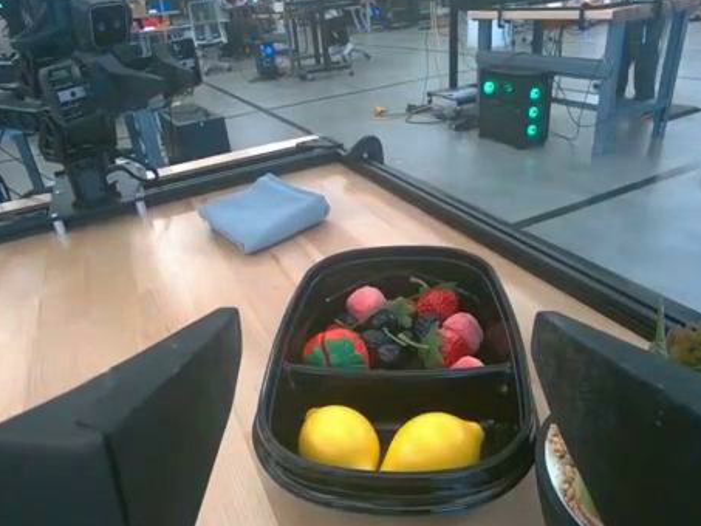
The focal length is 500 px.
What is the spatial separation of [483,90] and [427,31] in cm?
178.8

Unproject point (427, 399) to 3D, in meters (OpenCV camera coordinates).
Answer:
(0.048, 0.085, 0.312)

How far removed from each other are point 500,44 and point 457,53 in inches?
23.95

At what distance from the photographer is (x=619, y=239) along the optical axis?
7.356 feet

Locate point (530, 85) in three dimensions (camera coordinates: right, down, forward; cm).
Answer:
(115.6, -114.2, 324.4)

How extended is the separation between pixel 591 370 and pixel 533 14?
3526 mm

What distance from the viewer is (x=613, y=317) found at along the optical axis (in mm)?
401

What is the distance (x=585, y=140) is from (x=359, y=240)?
3388 mm

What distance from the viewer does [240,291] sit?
48.8 centimetres

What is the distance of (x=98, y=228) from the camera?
0.657 meters

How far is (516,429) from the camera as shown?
264 millimetres

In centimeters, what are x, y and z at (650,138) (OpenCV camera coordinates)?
(200.6, -83.2, 336.0)

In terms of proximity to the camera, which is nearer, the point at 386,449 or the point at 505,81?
the point at 386,449

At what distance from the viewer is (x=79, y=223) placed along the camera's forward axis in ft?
2.193

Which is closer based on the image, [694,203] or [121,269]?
[121,269]

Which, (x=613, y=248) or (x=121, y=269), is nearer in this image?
(x=121, y=269)

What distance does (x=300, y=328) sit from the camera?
0.362 m

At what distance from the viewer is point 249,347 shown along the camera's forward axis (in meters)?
0.410

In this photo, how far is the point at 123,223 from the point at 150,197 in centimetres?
6.5

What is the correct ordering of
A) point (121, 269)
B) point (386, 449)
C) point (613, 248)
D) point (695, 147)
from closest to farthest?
point (386, 449)
point (121, 269)
point (613, 248)
point (695, 147)

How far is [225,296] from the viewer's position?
482 mm

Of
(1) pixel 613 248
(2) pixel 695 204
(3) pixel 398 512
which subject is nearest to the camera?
(3) pixel 398 512

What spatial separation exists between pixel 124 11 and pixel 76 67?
0.083 metres
